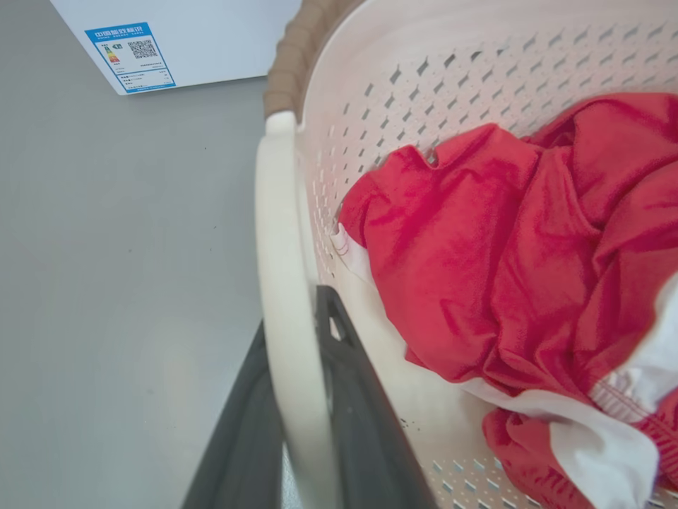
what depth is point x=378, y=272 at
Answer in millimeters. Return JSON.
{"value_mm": 212}
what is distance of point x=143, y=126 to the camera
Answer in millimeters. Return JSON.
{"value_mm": 222}
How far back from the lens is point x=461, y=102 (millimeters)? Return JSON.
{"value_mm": 180}
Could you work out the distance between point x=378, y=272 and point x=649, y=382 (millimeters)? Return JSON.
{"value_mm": 129}
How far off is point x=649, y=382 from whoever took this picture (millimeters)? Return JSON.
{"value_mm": 151}
